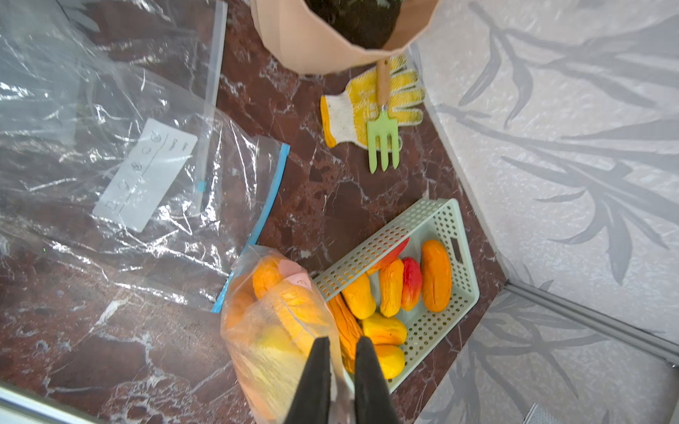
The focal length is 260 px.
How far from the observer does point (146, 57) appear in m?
0.314

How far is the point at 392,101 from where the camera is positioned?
47.6 cm

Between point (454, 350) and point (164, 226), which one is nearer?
point (164, 226)

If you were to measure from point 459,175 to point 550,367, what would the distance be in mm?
519

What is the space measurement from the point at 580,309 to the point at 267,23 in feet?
3.039

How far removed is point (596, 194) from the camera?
0.444 metres

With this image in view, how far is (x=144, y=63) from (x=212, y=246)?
234 mm

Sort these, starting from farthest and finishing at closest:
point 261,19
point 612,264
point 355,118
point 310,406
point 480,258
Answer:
1. point 480,258
2. point 612,264
3. point 355,118
4. point 261,19
5. point 310,406

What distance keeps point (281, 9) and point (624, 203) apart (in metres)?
0.587

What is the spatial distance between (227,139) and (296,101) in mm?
121

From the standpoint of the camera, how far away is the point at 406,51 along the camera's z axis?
0.493m

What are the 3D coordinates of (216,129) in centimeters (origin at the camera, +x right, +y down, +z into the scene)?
(-17.1, -10.7, 35.7)

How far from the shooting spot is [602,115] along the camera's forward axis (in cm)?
35.9

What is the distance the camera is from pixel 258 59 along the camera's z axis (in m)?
0.371

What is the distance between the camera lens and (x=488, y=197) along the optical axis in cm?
64.3

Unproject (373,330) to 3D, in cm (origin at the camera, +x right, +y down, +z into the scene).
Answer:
(6.7, 21.4, 50.3)

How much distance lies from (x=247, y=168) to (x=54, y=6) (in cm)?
24.4

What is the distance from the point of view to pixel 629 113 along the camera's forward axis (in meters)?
0.334

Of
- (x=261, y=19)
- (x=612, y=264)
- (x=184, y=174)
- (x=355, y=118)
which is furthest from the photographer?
(x=612, y=264)

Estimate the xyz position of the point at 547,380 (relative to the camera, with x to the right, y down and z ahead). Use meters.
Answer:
(0.521, 0.393, 0.642)

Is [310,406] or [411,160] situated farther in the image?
[411,160]

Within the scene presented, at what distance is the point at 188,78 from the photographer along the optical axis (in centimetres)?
33.6

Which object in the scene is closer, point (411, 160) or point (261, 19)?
point (261, 19)
